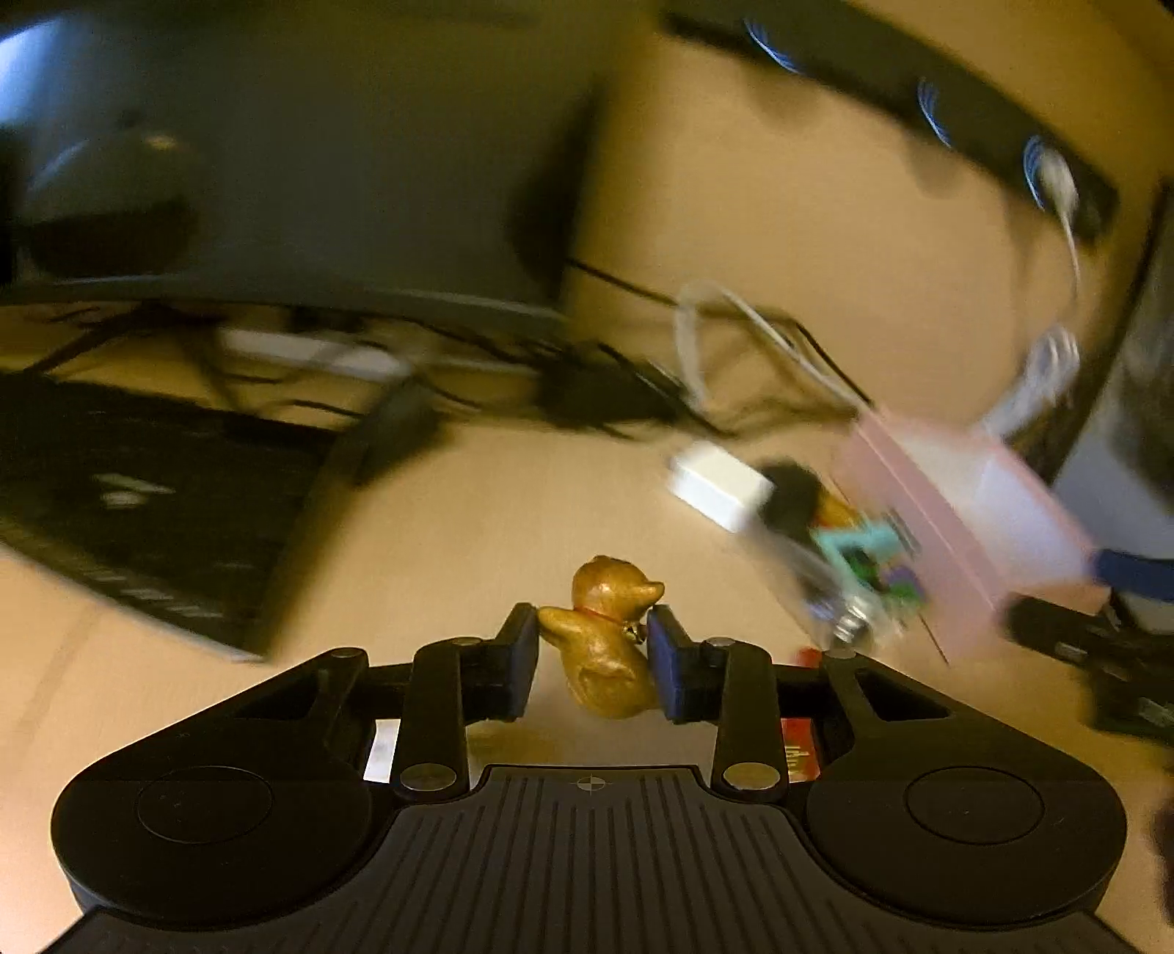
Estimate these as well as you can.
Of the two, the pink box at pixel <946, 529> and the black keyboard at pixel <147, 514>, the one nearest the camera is the black keyboard.
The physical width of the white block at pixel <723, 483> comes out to 0.062 metres.
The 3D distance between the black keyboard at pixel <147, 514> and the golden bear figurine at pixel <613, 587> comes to 0.220 metres.
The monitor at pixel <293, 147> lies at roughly 0.234 metres from the camera.
